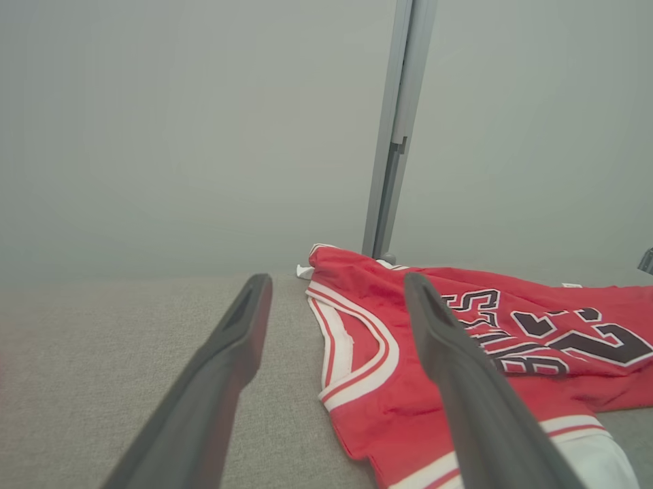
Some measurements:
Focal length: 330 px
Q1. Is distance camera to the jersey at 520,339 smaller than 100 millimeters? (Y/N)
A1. N

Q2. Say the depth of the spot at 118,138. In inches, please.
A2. Around 20.9 inches.

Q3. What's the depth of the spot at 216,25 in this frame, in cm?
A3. The spot at 216,25 sits about 50.9 centimeters away.

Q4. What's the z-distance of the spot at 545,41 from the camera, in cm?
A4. Around 64.3 centimeters.

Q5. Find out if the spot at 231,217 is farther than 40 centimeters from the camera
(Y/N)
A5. Y

